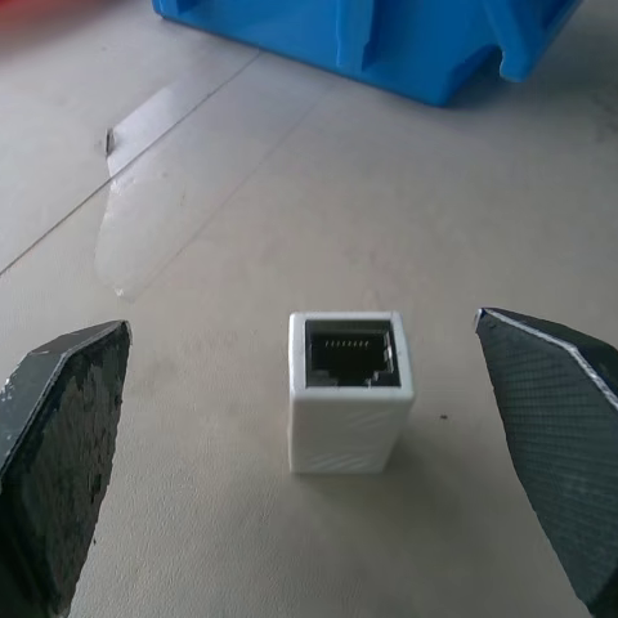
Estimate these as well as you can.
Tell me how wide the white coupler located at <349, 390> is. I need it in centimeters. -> It's about 2.0 cm across.
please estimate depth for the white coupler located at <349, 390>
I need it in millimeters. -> Maybe 83 mm.
